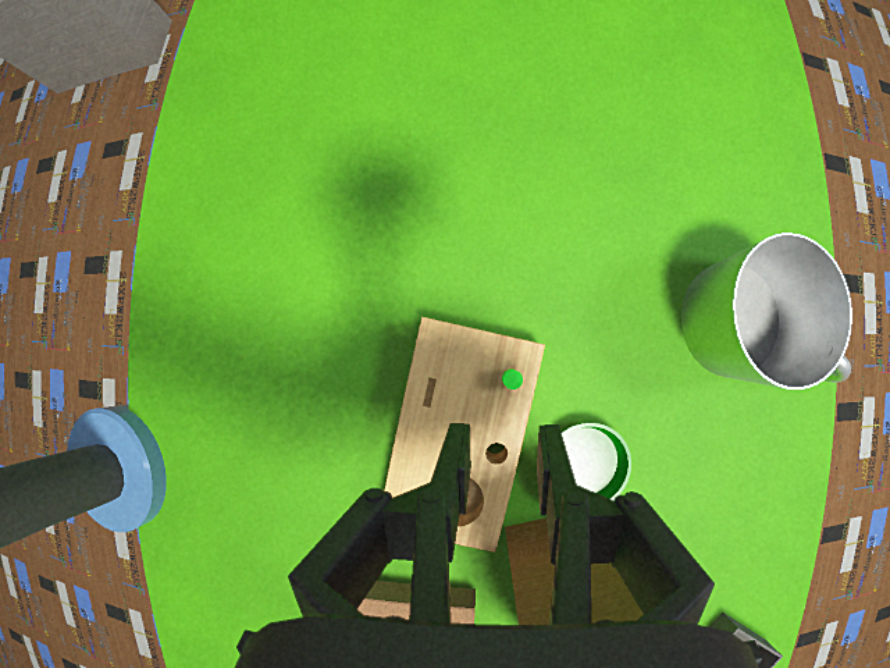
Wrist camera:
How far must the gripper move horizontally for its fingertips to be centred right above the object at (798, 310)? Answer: 6 inches
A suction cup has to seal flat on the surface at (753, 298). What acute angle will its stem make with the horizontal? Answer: 90°
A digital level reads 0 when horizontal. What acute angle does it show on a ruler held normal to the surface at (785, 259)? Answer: 2°
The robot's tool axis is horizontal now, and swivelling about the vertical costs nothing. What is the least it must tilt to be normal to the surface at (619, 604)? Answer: 0°
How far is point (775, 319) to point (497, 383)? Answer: 7 inches
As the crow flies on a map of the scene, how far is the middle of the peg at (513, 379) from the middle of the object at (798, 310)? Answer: 6 inches
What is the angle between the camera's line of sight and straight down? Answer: 5°
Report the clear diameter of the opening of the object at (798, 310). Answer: 3 inches
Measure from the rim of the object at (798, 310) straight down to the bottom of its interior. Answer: 3 inches
